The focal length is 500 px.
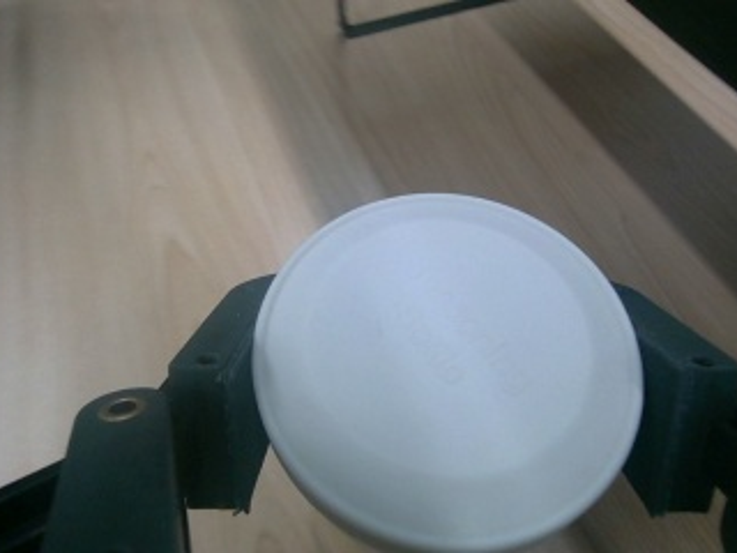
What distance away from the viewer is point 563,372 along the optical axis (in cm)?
8.2

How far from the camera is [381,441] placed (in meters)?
0.078

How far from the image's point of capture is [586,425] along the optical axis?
7.7 cm

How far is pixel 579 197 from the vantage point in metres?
0.326

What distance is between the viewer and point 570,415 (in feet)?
0.257

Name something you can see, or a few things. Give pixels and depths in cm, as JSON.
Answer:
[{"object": "cap", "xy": [447, 374], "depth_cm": 8.4}]

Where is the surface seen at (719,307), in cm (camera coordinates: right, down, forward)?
(20.0, 1.8, 27.8)

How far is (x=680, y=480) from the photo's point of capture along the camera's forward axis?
7.8 cm

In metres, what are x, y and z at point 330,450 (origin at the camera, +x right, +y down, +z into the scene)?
(-0.006, 0.027, 0.078)

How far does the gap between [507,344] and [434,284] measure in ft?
0.056

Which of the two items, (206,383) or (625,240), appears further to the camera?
(625,240)

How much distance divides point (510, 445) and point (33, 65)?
1.668ft

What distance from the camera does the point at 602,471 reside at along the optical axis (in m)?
0.074

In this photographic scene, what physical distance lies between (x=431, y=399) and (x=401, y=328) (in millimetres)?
14

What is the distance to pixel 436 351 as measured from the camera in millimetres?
86
